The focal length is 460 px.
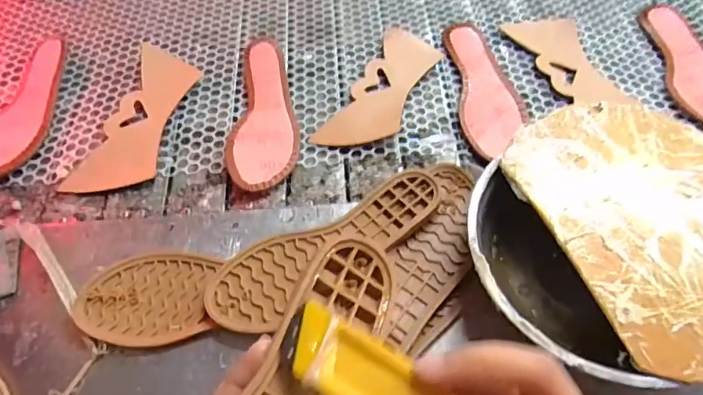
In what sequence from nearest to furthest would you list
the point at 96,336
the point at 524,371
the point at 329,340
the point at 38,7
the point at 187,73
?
the point at 524,371 < the point at 329,340 < the point at 96,336 < the point at 187,73 < the point at 38,7

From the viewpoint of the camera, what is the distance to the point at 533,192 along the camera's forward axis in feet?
1.279

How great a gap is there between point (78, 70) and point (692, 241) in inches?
27.32

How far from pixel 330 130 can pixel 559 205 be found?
0.887 ft

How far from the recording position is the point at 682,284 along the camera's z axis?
341 millimetres

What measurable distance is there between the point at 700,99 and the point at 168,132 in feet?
2.066

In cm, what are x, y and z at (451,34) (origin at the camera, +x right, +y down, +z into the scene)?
(13.3, -21.8, 61.1)

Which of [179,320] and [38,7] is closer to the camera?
[179,320]

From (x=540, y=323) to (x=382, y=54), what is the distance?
1.258 ft

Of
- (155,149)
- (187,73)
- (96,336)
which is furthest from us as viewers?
(187,73)

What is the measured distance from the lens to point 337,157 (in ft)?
1.725

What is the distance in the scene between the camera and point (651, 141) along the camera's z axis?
413 millimetres

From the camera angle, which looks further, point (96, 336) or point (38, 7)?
point (38, 7)

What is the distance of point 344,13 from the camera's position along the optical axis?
0.655 meters

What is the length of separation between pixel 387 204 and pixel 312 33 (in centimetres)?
31.6

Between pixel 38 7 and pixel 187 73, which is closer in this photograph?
pixel 187 73

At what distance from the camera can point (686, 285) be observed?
1.120ft

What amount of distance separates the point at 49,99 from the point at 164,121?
15.9cm

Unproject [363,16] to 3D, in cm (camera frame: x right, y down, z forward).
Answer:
(1.7, -25.6, 65.0)

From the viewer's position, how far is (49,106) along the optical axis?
0.563 meters

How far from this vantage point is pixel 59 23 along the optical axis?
2.108 ft

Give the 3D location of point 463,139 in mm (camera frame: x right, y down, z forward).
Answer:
(131, -68, 536)

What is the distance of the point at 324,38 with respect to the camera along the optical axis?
0.630m
